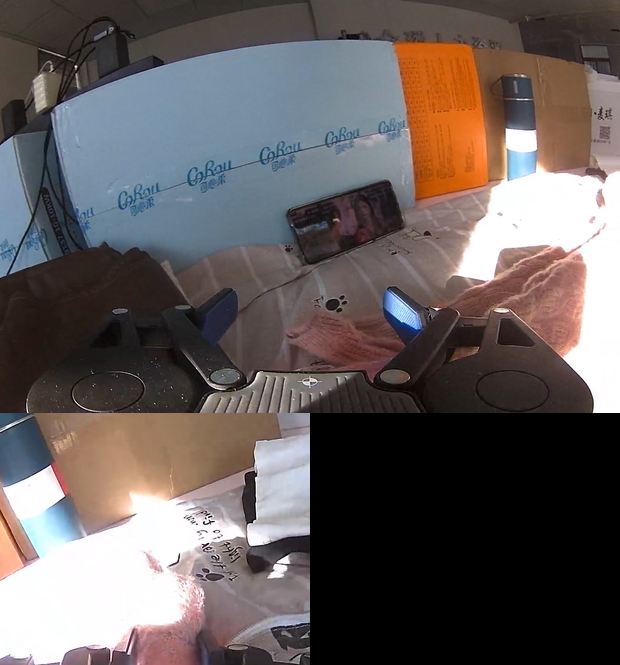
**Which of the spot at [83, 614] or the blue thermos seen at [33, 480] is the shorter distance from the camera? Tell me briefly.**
Pretty sure it's the spot at [83, 614].

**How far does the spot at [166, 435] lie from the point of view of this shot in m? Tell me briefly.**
Roughly 0.450m.

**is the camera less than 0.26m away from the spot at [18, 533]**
Nope.

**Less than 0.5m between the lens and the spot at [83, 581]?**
Yep.

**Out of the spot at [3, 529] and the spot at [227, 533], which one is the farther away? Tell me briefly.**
The spot at [3, 529] is deeper.

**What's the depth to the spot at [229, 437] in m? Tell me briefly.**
0.471m from the camera.

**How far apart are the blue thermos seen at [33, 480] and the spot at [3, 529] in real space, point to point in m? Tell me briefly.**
Roughly 0.111m in a straight line.

